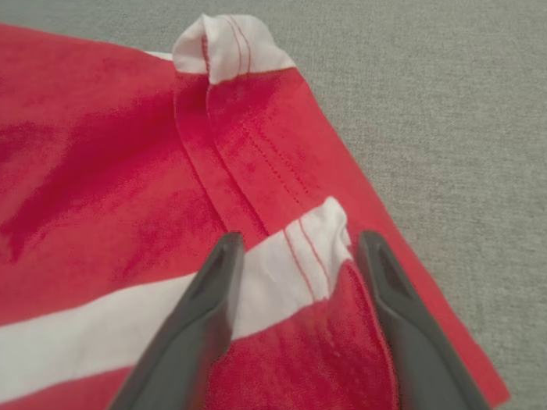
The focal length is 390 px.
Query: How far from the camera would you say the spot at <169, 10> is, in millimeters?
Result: I'd estimate 214 mm.
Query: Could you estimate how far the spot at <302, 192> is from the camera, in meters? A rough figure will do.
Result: The camera is 0.12 m from the spot at <302, 192>.
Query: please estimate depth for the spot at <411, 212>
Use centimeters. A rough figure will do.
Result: Roughly 13 cm.
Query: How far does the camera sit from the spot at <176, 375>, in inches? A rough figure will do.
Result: It's about 3 in away.
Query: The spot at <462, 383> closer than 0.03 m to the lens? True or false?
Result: False.
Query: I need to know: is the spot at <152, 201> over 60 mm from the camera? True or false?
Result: True.
